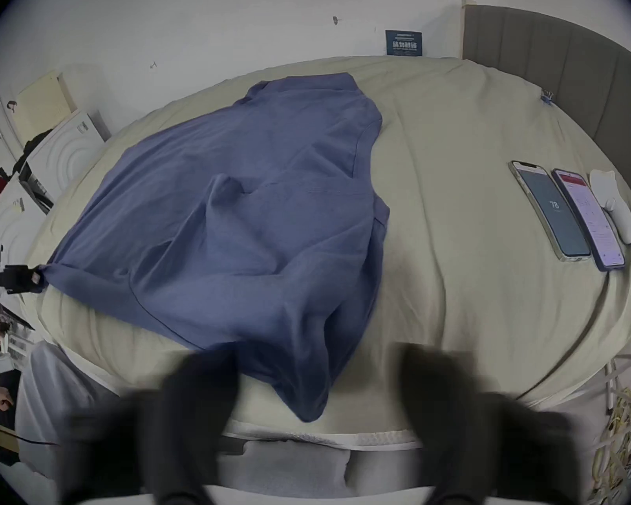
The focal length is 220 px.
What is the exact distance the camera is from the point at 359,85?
364 mm

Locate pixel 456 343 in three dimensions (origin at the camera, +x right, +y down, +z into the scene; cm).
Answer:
(8.9, 5.8, 11.6)

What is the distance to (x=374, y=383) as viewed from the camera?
11.6cm

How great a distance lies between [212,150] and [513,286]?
39.8 cm

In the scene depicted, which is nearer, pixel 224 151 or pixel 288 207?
pixel 288 207

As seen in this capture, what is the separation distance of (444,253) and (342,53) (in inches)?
43.28

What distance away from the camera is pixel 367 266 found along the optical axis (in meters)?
0.167

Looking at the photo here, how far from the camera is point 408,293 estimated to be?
0.141 m

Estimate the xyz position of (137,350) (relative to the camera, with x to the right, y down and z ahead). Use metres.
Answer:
(-0.165, 0.091, 0.150)

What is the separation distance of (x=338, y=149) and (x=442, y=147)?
0.128 metres

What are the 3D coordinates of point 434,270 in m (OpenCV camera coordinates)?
(0.085, 0.013, 0.145)

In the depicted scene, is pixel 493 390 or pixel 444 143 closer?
pixel 493 390

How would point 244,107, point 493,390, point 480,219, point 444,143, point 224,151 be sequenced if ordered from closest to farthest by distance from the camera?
point 493,390 < point 480,219 < point 444,143 < point 224,151 < point 244,107

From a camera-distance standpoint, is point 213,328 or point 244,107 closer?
point 213,328

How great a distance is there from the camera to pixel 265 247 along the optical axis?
0.216m

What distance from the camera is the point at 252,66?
0.801 m

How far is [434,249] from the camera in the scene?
0.154 metres

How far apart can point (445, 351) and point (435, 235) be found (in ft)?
0.297

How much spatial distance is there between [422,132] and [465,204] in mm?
132

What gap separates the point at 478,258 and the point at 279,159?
228 mm

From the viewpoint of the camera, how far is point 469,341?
11.4cm

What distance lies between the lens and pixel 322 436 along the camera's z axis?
10.5 cm

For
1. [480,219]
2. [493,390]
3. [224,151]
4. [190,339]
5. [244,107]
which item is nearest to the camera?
[493,390]
